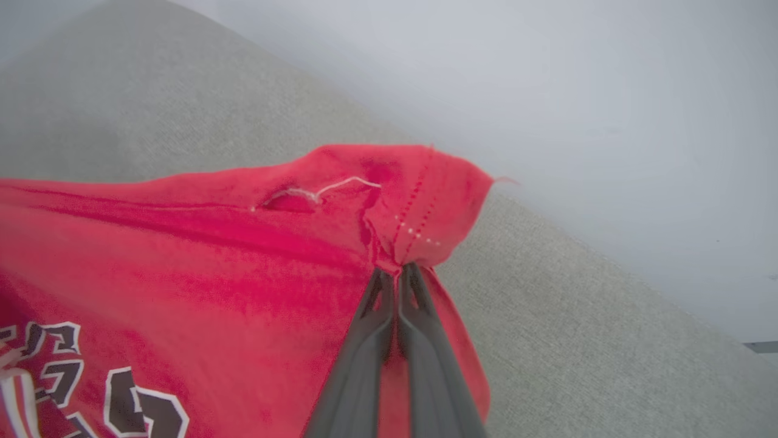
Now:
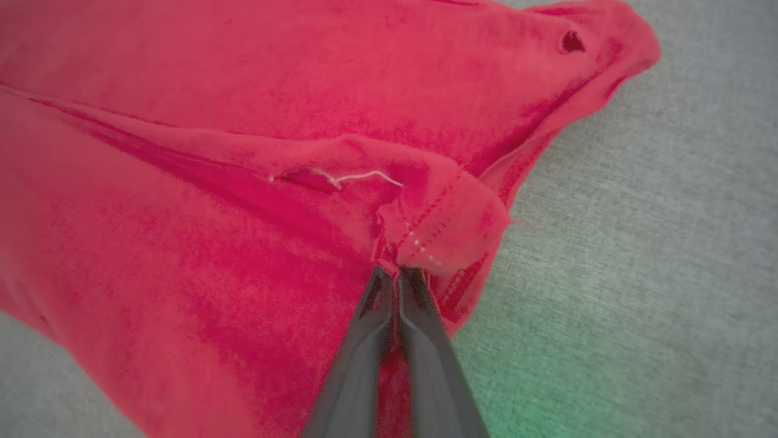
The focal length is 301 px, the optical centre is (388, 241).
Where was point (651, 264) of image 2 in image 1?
out of view
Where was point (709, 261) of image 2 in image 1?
out of view
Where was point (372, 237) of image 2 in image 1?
moved
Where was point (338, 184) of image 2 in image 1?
moved
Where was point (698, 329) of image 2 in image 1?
out of view
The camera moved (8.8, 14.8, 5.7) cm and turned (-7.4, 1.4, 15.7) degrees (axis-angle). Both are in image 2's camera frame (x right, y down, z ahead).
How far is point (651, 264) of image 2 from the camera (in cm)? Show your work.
Same point in image 1: out of view, so can't triangulate
Depth by eye: about 10.0 cm
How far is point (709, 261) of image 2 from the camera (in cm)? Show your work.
Same point in image 1: out of view, so can't triangulate
Depth by eye: about 9.8 cm
